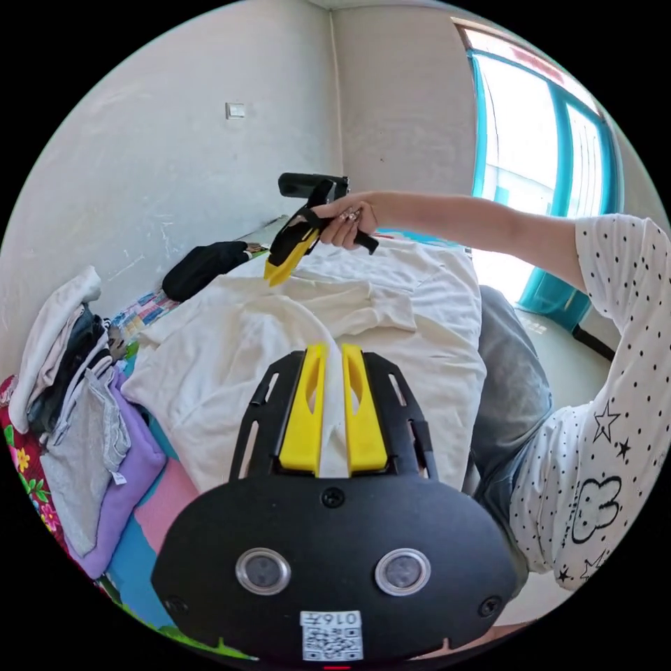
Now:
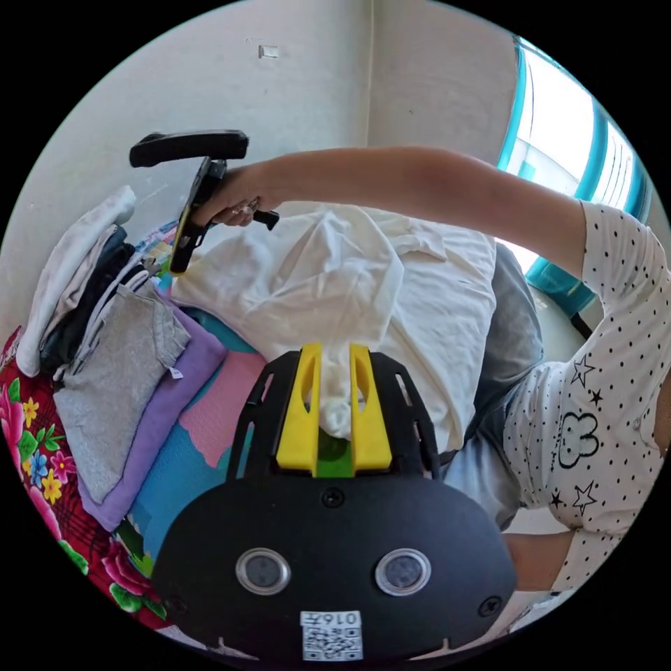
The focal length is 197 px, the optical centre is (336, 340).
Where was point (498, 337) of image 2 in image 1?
[496, 396]
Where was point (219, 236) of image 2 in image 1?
[177, 320]
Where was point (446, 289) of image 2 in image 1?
[414, 374]
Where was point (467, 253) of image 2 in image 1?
[444, 312]
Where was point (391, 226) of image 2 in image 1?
[345, 298]
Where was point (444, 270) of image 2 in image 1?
[413, 346]
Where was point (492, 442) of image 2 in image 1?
[497, 518]
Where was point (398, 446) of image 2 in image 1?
on the gripper
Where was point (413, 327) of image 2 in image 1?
hidden
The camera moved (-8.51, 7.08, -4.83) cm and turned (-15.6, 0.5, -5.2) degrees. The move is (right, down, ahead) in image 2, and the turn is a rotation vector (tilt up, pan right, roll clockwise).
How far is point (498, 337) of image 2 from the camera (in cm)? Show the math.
In image 1: (496, 396)
Lens distortion: too large to triangulate
Estimated depth ≈ 42.3 cm
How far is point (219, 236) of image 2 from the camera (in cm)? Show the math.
In image 1: (177, 320)
Lens distortion: too large to triangulate
Estimated depth ≈ 38.3 cm
